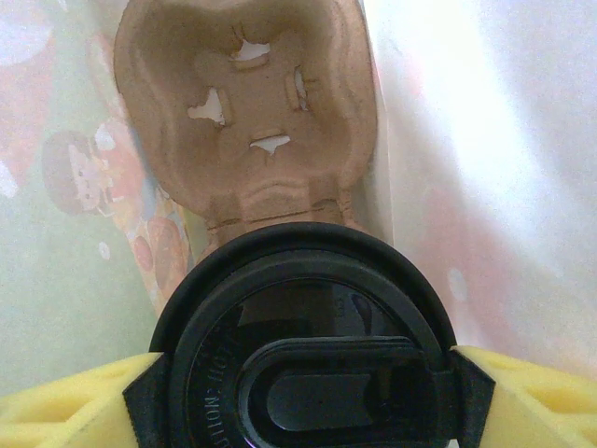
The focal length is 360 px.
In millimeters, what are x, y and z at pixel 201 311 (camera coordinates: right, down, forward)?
(-24, 20, 86)

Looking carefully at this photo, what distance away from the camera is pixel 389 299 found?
88 millimetres

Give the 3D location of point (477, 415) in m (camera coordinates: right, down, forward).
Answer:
(0.038, 0.041, 0.078)

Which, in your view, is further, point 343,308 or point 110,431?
point 343,308

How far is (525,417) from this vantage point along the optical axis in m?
0.061

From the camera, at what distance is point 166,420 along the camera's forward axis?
0.090m

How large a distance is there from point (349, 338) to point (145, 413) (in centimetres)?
4.9

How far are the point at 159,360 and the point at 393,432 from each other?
59 millimetres

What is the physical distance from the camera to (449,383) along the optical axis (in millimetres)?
87

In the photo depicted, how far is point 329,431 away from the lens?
88 millimetres

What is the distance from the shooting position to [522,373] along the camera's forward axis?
74 millimetres

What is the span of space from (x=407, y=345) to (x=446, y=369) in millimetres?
13

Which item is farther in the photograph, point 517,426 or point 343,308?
point 343,308

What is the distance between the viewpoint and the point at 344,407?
0.286 ft

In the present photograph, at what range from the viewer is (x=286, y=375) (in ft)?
0.282

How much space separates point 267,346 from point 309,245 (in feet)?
0.089

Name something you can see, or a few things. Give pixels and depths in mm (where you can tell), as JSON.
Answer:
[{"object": "takeout coffee", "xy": [298, 308], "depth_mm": 90}, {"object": "bag", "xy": [485, 187]}]

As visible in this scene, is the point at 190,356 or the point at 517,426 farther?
the point at 190,356
